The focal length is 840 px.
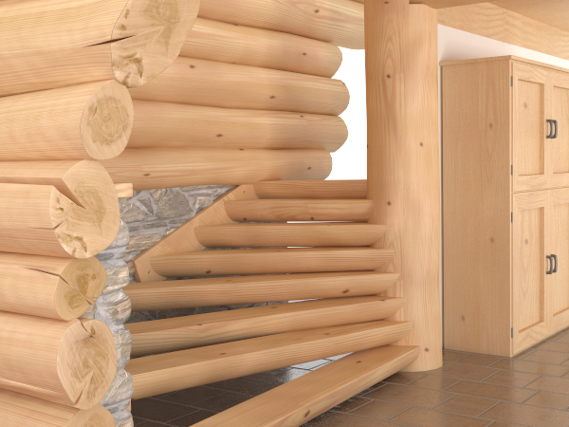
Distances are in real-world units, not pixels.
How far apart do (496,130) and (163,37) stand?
149 inches

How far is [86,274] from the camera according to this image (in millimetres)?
3907

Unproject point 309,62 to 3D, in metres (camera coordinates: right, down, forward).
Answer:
(0.23, -1.38, 7.69)

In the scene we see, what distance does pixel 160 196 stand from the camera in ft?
20.4

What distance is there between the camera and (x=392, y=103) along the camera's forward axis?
6401 millimetres

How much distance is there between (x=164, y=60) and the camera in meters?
3.90

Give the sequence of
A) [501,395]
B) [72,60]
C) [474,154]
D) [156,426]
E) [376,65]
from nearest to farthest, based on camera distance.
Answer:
[72,60]
[156,426]
[501,395]
[376,65]
[474,154]

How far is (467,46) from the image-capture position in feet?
24.8

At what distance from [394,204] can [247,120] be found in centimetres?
141

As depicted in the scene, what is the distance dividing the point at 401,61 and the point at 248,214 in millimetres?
1691

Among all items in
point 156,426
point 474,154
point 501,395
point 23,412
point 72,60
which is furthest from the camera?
point 474,154

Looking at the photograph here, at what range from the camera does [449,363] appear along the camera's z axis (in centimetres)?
669

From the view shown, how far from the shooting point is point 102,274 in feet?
13.1

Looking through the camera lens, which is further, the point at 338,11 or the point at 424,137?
the point at 338,11

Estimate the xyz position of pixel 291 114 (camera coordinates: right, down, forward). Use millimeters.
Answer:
(60, -879, 7483)

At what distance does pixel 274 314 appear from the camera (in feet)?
18.9

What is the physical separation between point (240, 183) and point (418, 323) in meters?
1.82

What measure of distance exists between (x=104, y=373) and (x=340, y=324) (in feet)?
8.46

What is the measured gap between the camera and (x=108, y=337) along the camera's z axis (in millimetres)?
3959

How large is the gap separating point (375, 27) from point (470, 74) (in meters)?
1.02

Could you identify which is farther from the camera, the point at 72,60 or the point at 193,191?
the point at 193,191

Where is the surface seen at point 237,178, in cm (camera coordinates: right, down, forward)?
(-38, -28, 685)

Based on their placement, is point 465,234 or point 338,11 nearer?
point 465,234
